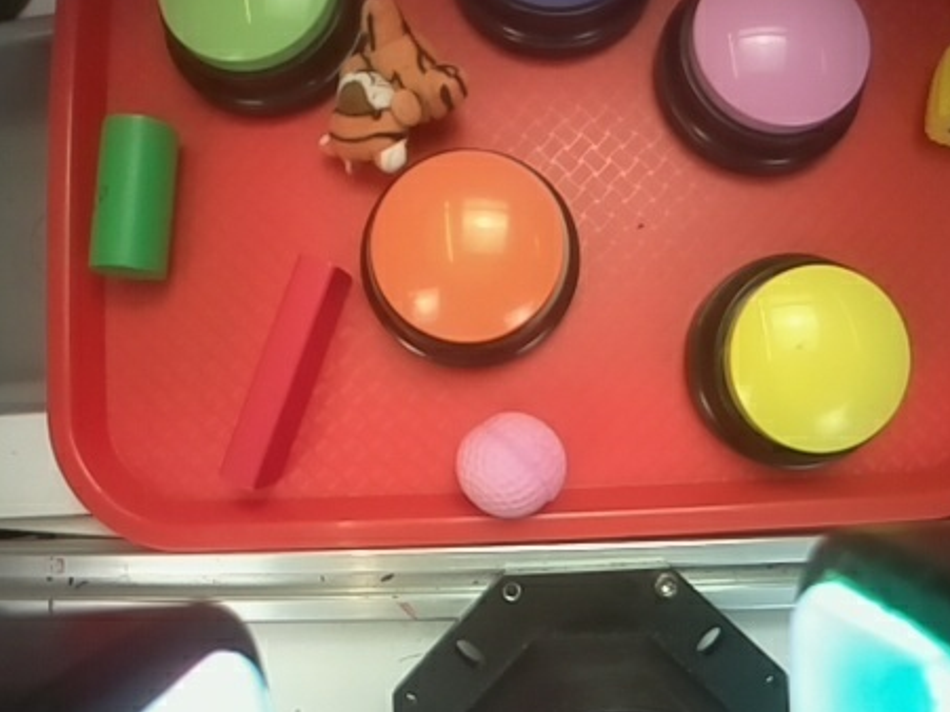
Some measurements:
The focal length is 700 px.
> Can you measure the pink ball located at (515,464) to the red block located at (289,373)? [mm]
93
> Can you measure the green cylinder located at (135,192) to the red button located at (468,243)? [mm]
138
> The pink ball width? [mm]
40
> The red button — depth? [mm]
255
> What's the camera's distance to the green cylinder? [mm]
269
